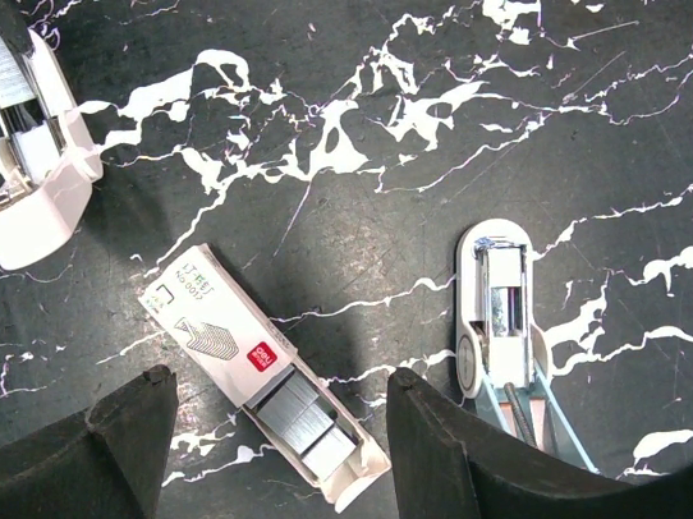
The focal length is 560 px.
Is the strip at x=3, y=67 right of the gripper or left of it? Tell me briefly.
Pretty sure it's left.

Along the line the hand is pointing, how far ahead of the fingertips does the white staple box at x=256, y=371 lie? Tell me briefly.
Approximately 3 cm.

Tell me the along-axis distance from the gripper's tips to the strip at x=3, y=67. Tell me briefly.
9 cm from the fingertips.

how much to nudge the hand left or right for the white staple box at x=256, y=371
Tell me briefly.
About 1 cm to the left, I think.

